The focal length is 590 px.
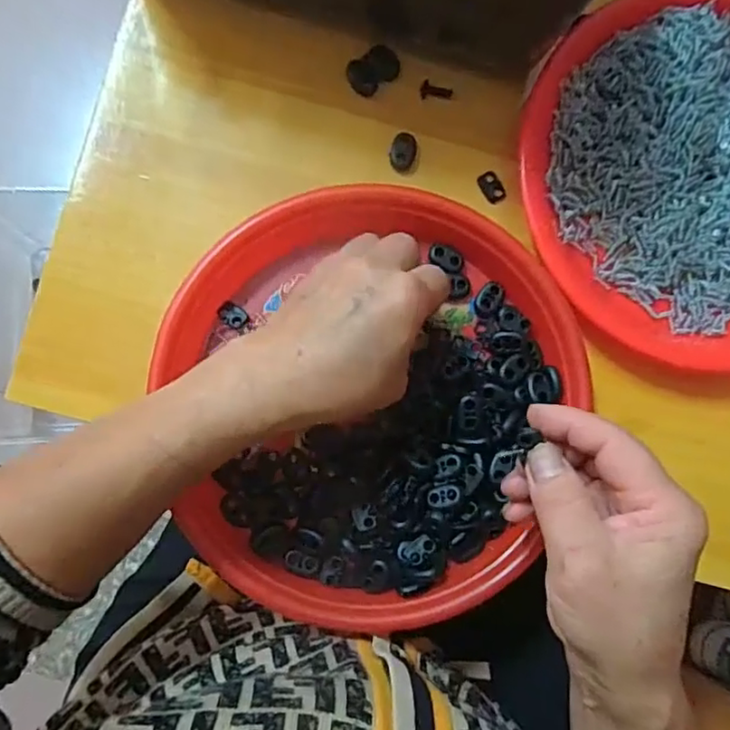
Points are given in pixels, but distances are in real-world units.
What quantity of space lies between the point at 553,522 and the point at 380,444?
0.124 meters

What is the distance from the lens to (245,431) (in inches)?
9.97

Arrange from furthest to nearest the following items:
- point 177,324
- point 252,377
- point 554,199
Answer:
point 554,199, point 177,324, point 252,377

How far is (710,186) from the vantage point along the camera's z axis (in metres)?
0.355

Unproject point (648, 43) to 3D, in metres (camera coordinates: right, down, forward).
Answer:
(0.166, -0.186, 0.358)

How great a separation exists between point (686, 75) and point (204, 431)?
33.8cm

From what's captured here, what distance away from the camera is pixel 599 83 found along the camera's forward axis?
1.185 feet

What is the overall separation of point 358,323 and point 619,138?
21.4cm

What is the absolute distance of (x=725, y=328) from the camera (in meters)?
0.354

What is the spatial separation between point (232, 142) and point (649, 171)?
24.9 centimetres

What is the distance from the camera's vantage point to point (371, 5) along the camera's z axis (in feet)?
1.209

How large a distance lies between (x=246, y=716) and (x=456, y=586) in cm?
14.0

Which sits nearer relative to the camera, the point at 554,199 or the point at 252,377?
the point at 252,377

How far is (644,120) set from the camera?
0.358 m

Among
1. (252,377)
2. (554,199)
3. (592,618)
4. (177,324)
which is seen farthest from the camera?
(554,199)

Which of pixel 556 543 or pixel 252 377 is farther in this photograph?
pixel 252 377

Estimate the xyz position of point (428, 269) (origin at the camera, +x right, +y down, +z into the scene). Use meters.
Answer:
(0.032, -0.046, 0.296)

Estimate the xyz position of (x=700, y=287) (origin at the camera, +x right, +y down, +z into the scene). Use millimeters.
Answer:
(203, -46, 358)

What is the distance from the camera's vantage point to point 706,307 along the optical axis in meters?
0.357

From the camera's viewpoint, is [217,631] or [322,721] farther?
[217,631]

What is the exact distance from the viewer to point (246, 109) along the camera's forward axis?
0.367m

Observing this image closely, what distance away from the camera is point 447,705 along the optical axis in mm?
251

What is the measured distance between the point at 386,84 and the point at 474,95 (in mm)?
53
